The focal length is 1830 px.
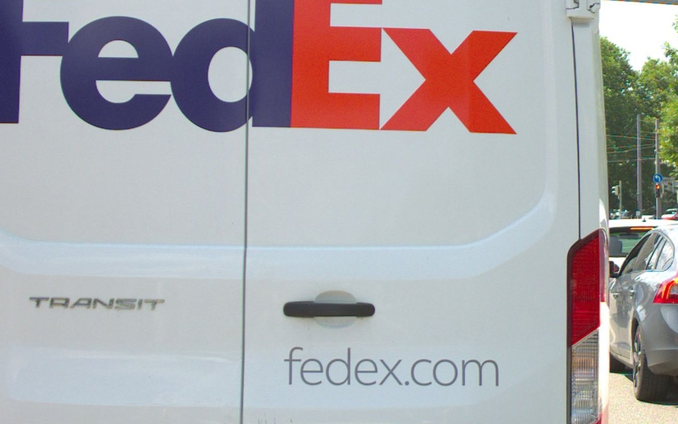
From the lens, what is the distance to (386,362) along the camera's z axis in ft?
15.6

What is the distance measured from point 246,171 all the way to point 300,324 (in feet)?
1.41

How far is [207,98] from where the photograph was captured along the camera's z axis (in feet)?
15.8

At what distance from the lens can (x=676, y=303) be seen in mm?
13917

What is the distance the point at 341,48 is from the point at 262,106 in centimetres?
26

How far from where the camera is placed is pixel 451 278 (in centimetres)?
477

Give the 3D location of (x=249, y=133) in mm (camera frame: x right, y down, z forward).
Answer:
(-234, -204, 4801)

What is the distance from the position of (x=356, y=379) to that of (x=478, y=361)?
0.32 metres

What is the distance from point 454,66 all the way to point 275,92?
48 centimetres

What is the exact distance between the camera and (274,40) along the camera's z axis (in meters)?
4.83

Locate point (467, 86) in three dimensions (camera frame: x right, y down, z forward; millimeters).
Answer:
(337, -327, 4801)

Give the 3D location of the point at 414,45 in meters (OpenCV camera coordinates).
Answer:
(0.20, -0.43, 4.81)

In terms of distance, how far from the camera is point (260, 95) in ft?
15.8

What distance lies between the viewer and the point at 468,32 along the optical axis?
483 centimetres

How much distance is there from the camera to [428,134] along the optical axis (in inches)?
188

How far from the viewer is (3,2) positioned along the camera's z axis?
16.1ft

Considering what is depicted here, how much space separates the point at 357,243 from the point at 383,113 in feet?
1.13

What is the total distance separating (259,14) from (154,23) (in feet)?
0.92
